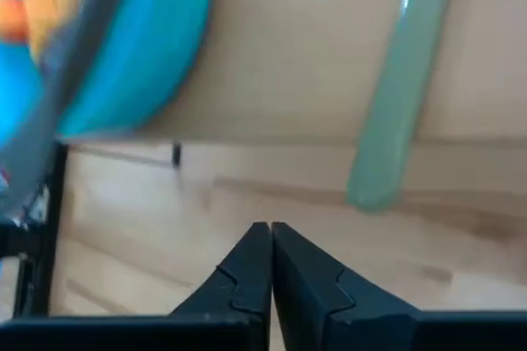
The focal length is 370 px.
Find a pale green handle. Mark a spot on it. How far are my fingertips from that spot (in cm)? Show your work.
Where the fingertips would meet: at (276, 242), depth ≈ 10.9 cm
Pale green handle: at (398, 96), depth ≈ 13.2 cm
Forward = object depth - fingertip depth = 13.2 - 10.9 = 2.3 cm
Right of the fingertips ≈ 4.7 cm
Down from the fingertips ≈ -4.9 cm
Straight-line distance = sqrt(forward^2 + right^2 + down^2) = sqrt(2.3^2 + 4.7^2 + (-4.9)^2) = 7.2 cm
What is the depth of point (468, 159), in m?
0.246
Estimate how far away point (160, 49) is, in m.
0.173
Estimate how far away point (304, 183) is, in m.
0.318
